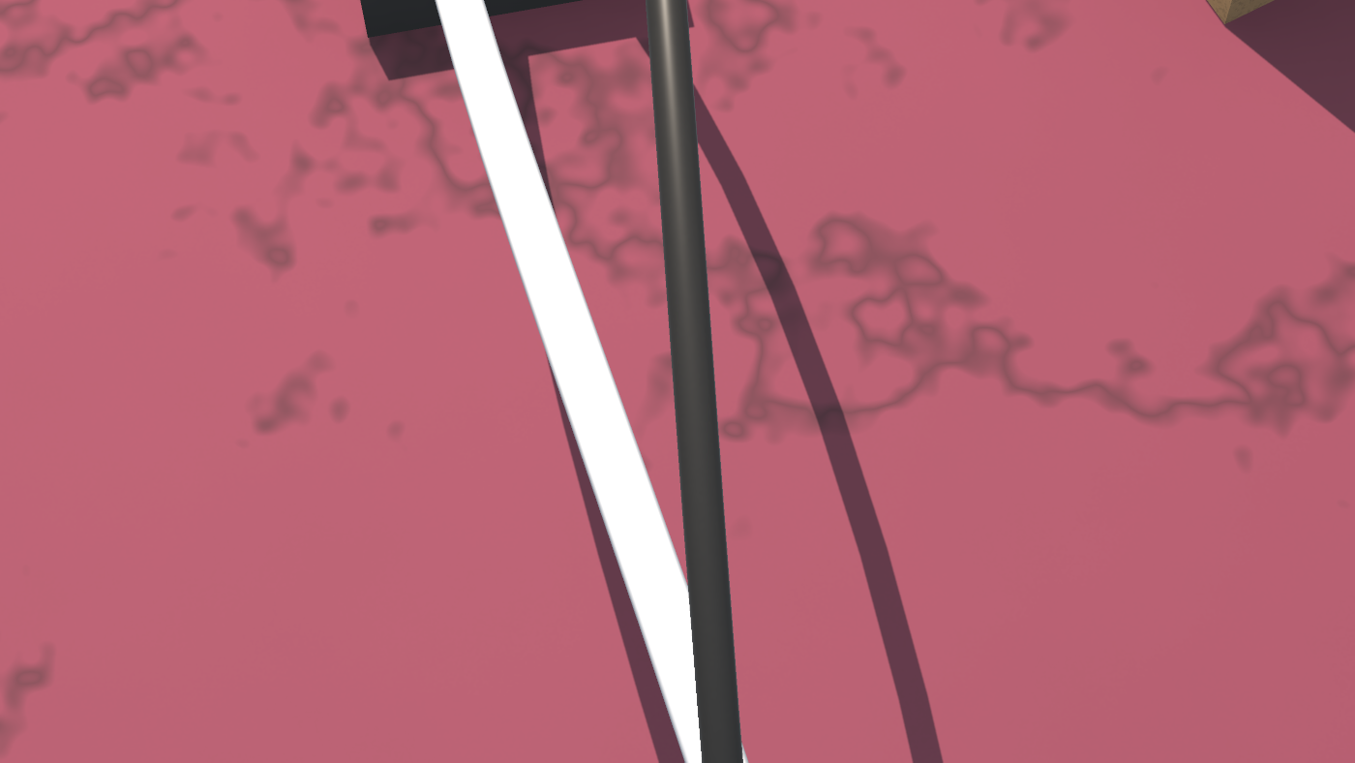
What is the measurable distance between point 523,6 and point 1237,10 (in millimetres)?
159

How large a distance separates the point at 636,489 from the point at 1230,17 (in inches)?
11.45

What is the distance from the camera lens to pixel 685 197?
13.16 inches

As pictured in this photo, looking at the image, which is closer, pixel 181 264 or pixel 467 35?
pixel 467 35

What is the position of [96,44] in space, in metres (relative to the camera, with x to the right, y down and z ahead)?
(-0.130, -0.076, 0.644)

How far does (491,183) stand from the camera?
447 mm

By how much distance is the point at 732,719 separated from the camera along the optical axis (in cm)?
33.8

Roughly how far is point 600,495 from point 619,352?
0.211 m

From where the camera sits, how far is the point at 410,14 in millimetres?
636

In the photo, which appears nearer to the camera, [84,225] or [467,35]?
[467,35]

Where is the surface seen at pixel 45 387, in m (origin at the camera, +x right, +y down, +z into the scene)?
(-0.134, 0.001, 0.608)

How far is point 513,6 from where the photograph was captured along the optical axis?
642mm

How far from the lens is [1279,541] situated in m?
0.590

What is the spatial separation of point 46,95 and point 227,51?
0.041 meters

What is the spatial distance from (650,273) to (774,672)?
0.309 feet

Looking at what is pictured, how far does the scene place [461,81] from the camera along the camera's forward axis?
0.467 metres

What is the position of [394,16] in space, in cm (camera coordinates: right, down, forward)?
(-6.3, -8.1, 63.6)

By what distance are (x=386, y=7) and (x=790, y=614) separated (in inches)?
6.43

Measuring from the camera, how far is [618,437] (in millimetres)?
404

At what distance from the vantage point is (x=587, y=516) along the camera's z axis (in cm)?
59.4
